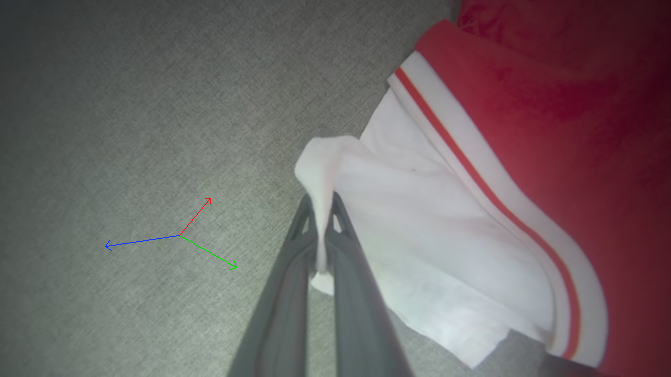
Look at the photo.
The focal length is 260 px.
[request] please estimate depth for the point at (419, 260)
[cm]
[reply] 11.6
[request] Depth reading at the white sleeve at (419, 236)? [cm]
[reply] 11.3
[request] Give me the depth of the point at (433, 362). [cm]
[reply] 12.6
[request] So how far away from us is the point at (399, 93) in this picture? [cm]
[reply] 12.3
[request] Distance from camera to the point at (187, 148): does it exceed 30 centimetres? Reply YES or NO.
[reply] NO.
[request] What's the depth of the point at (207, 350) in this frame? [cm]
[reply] 12.8
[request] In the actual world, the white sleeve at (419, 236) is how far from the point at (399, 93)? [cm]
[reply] 6.8
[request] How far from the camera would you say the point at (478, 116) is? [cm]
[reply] 11.6
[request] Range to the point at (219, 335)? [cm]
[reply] 12.8
